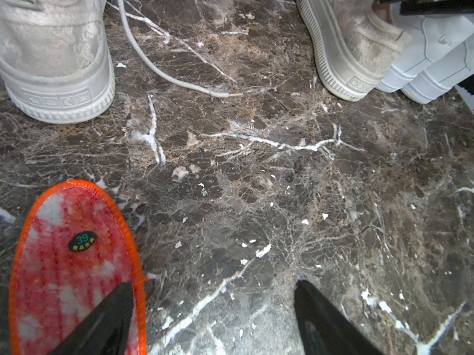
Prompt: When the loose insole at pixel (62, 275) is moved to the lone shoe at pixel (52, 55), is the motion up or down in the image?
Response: Up

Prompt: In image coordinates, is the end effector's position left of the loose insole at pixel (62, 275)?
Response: No

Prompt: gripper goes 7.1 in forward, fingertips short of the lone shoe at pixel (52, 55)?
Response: No

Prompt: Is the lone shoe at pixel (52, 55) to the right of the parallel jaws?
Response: No

